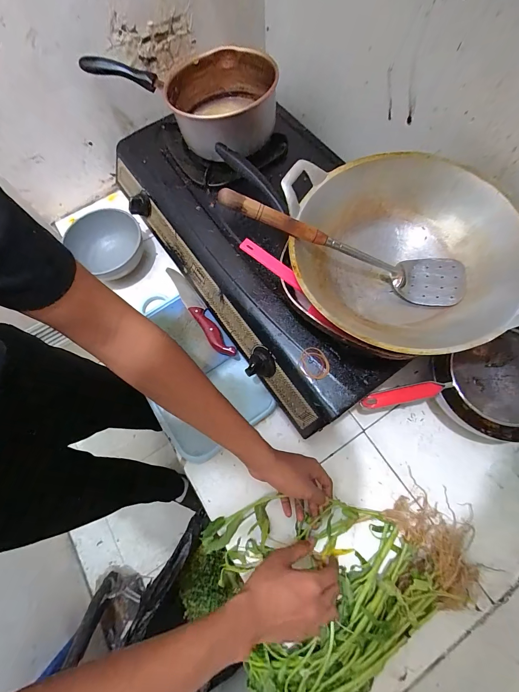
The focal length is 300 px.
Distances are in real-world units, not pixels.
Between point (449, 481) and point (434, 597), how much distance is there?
0.168 metres

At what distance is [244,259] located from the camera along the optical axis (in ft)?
1.689

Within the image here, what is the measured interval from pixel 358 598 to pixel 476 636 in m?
0.168

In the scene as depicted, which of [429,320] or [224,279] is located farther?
[224,279]

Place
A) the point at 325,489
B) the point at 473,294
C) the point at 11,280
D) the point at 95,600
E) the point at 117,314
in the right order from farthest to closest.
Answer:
the point at 95,600 → the point at 325,489 → the point at 473,294 → the point at 117,314 → the point at 11,280

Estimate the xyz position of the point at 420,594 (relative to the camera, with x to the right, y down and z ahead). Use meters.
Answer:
(0.221, 0.341, 0.406)

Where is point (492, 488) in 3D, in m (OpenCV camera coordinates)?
(0.384, 0.235, 0.488)

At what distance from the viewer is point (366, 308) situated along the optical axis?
0.430m

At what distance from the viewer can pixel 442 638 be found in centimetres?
43.1

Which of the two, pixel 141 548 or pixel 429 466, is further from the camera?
pixel 141 548

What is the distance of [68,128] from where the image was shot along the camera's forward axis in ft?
1.865

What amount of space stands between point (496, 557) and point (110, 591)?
4.053 ft

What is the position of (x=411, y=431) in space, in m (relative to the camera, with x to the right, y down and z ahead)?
(0.270, 0.152, 0.526)

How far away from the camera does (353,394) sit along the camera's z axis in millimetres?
435

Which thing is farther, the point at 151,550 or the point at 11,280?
the point at 151,550

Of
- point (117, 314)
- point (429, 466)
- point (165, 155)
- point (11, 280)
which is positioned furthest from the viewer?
point (165, 155)

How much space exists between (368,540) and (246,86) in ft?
2.717

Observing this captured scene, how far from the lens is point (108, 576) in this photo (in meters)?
1.108

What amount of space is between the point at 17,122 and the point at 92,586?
1455 mm

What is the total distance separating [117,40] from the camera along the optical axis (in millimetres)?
521

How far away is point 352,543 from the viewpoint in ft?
1.540

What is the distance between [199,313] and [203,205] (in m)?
0.203

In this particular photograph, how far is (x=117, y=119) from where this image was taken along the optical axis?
0.606m
